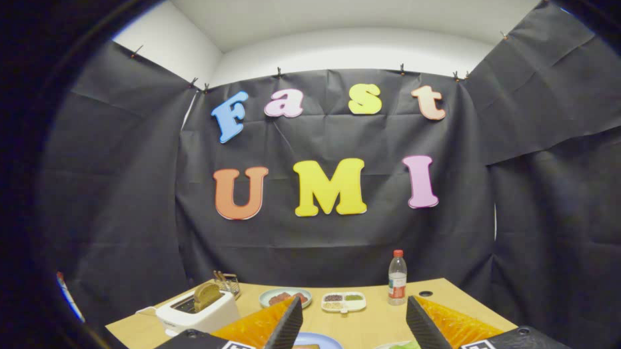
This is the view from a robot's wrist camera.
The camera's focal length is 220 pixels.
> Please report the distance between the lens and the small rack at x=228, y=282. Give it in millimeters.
682 millimeters.
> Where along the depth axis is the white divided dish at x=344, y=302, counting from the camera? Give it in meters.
0.614 meters.
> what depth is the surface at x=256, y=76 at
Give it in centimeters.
148.5 centimeters.
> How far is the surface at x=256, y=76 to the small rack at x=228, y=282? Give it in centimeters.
156.4 centimeters.
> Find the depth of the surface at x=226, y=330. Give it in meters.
0.078 meters.
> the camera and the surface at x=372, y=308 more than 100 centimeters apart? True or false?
False.
